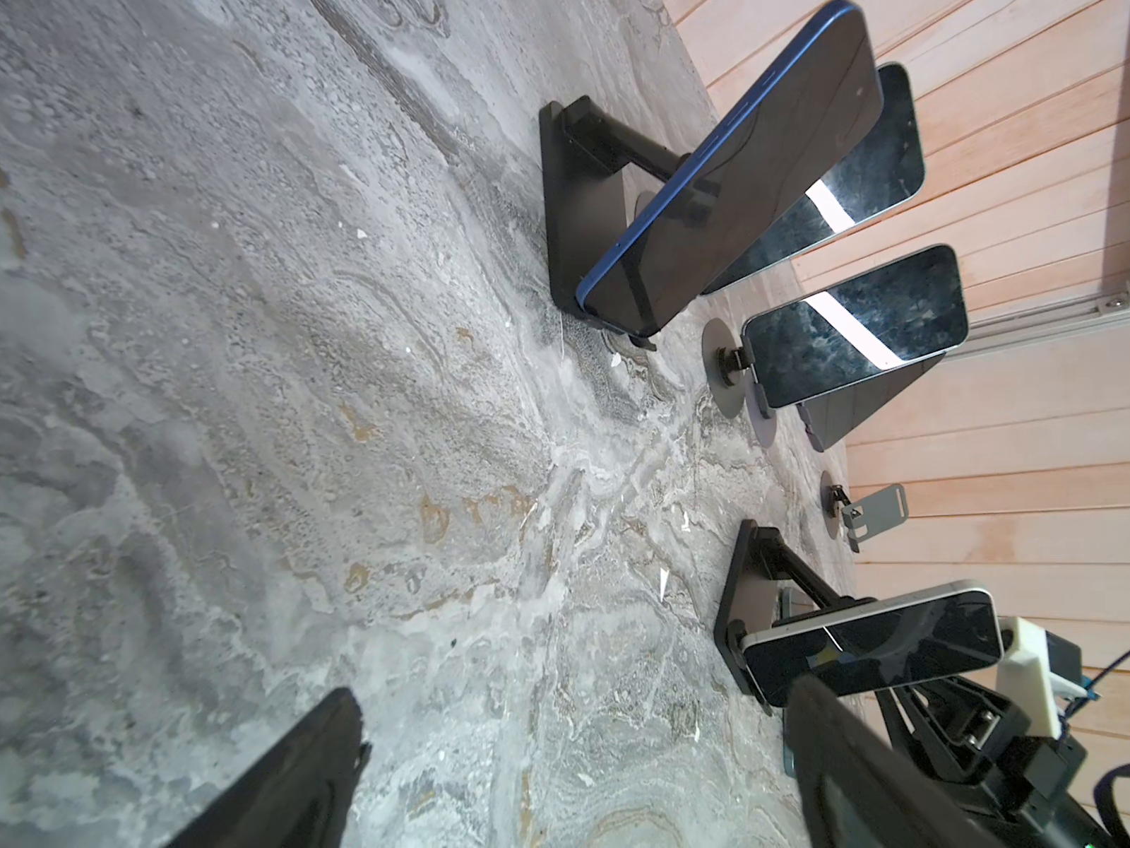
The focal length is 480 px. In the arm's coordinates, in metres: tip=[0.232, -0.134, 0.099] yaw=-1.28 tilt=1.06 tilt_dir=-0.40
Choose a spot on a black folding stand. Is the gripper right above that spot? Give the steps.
Black folding stand: at (589, 145)
Where the gripper would land: (353, 665)
Error right in the picture: about 0.101 m
Error up in the picture: about 0.256 m
Picture right, in the arm's axes = (cos(yaw), sin(yaw)) = (cos(-1.28), sin(-1.28)) = (0.287, -0.958)
Picture up, in the arm's axes = (-sin(yaw), cos(yaw)) = (0.958, 0.287)
Move = error right * picture right + error up * picture up = 0.101 * (0.287, -0.958) + 0.256 * (0.958, 0.287) = (0.274, -0.023) m
Target = tip + move = (0.232, -0.134) + (0.274, -0.023) = (0.506, -0.157) m
Distance to move = sqrt(0.274^2 + (-0.023)^2) = 0.275 m
Lined up (within 0.02 m)? 0.275 >= 0.02, so no
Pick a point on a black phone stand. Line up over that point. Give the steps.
Black phone stand: at (753, 605)
Where the gripper would land: (353, 665)
Error right in the picture: about 0.314 m
Error up in the picture: about 0.005 m
Picture right, in the arm's axes = (cos(yaw), sin(yaw)) = (cos(-1.28), sin(-1.28)) = (0.287, -0.958)
Picture up, in the arm's axes = (-sin(yaw), cos(yaw)) = (0.958, 0.287)
Move = error right * picture right + error up * picture up = 0.314 * (0.287, -0.958) + 0.005 * (0.958, 0.287) = (0.095, -0.299) m
Target = tip + move = (0.232, -0.134) + (0.095, -0.299) = (0.327, -0.433) m
Distance to move = sqrt(0.095^2 + (-0.299)^2) = 0.314 m
Already lined up (within 0.02 m)? 0.314 >= 0.02, so no
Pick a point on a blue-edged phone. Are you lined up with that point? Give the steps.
Blue-edged phone: at (806, 113)
Where the gripper would land: (353, 665)
Error right in the picture: about 0.101 m
Error up in the picture: about 0.195 m
Picture right, in the arm's axes = (cos(yaw), sin(yaw)) = (cos(-1.28), sin(-1.28)) = (0.287, -0.958)
Picture up, in the arm's axes = (-sin(yaw), cos(yaw)) = (0.958, 0.287)
Move = error right * picture right + error up * picture up = 0.101 * (0.287, -0.958) + 0.195 * (0.958, 0.287) = (0.216, -0.041) m
Target = tip + move = (0.232, -0.134) + (0.216, -0.041) = (0.448, -0.175) m
Distance to move = sqrt(0.216^2 + (-0.041)^2) = 0.220 m
Lined up (within 0.02 m)? 0.220 >= 0.02, so no
